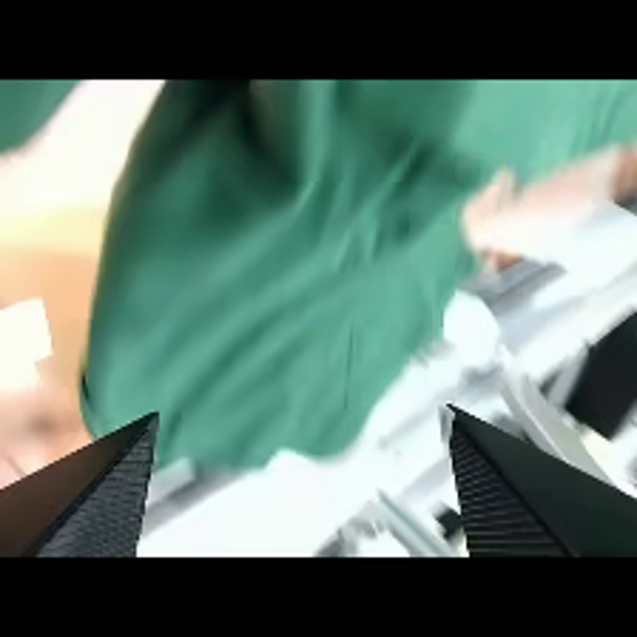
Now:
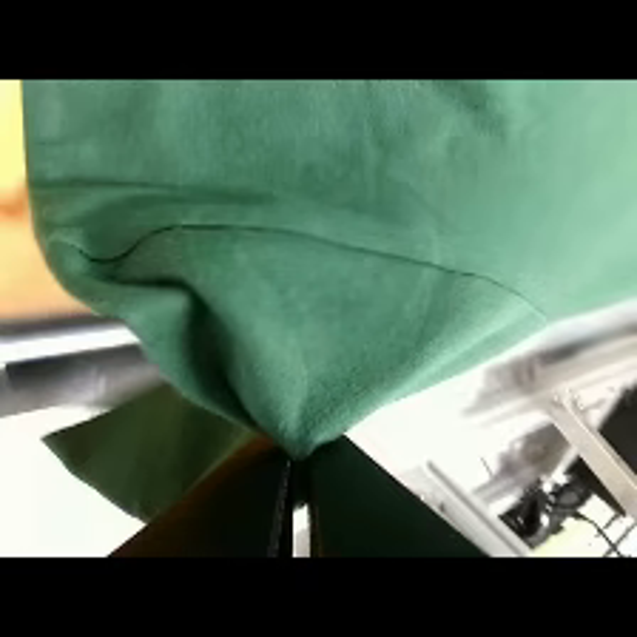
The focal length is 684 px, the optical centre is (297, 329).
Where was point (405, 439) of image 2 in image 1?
[355, 490]
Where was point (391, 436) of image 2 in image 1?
[339, 497]
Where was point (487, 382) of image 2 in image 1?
[420, 421]
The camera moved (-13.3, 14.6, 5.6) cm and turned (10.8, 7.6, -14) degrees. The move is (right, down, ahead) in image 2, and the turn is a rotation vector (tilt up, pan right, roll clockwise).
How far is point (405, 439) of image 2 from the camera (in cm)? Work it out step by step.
Same point in image 1: (355, 490)
Lens distortion: small
Without the rotation = (355, 490) rotated by (-10.8, -7.6, 14) degrees = (206, 632)
Disparity in x = 206 - 405 = -199 px
Pixels from centre = 206 - 297 = -91 px
Depth = (focal length * move right - pixels from centre * move ahead) / disparity = (684 * (-13.3) - (-91) * 5.6) / (-199) = (-9097.2 - (-509.6)) / (-199) = -8587.6 / (-199) = 43.2 cm
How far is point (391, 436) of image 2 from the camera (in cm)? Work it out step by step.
Same point in image 1: (339, 497)
Lens distortion: small
Without the rotation = (339, 497) rotated by (-10.8, -7.6, 14) degrees = (187, 636)
Disparity in x = 187 - 391 = -204 px
Pixels from centre = 187 - 297 = -110 px
Depth = (focal length * move right - pixels from centre * move ahead) / disparity = (684 * (-13.3) - (-110) * 5.6) / (-204) = (-9097.2 - (-616)) / (-204) = -8481.2 / (-204) = 41.6 cm
